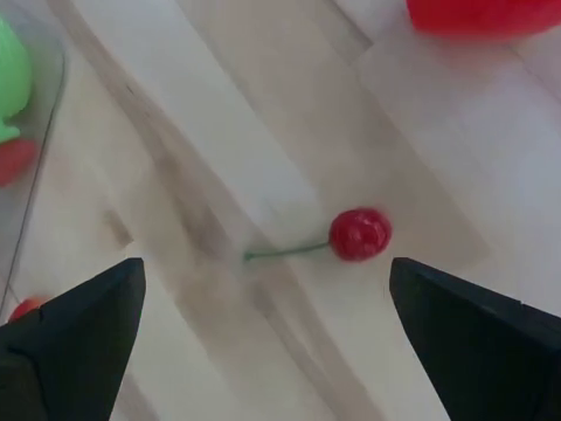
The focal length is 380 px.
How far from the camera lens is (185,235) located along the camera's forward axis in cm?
18.5

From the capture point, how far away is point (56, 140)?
7.82 inches

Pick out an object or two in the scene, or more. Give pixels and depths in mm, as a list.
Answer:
- small red cherry (359,234): 153 mm

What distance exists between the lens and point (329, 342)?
0.173 metres

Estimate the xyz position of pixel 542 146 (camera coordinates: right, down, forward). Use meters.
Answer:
(0.100, -0.024, 0.155)

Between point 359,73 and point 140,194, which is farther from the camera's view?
point 140,194

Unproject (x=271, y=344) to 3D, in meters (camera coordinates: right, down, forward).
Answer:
(-0.005, 0.063, 0.178)

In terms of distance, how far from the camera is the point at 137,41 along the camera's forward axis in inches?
7.36

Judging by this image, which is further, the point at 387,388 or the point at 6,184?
the point at 6,184

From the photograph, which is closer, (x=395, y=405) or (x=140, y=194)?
(x=395, y=405)

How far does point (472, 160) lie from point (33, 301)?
0.234 meters

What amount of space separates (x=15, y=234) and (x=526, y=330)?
239 millimetres

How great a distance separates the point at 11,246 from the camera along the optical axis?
0.207 m

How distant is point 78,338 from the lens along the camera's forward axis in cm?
6.6

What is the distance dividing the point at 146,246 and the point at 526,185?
17.0cm

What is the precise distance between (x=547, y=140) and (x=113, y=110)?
19.4cm

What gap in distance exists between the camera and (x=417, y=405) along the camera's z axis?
167mm

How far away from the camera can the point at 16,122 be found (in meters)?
0.194
